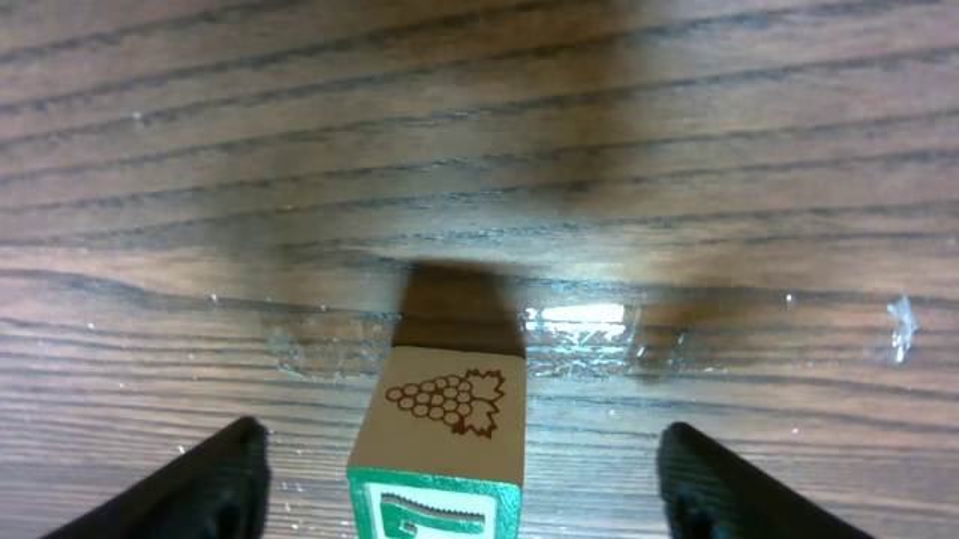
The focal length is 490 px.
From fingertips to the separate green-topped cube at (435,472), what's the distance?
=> 1.8 centimetres.
